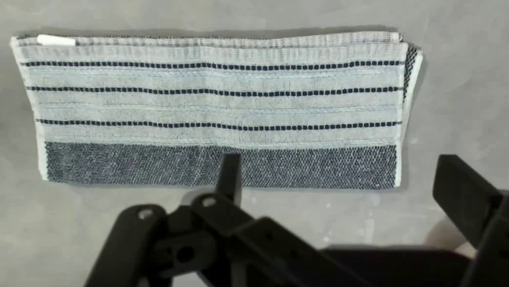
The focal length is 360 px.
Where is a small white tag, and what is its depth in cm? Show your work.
Position in the image: (56, 40)
Endpoints: (36, 39), (75, 40)
Size in pixels = sqrt((75 - 36)^2 + (40 - 39)^2) = 39 px
True size: about 4.2 cm
Depth = focal length * true size / size in pixels = 360 * 4.2 / 39 = 38.8 cm
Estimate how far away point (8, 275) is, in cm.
53.3
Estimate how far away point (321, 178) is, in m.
0.411
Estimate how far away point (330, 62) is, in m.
0.361
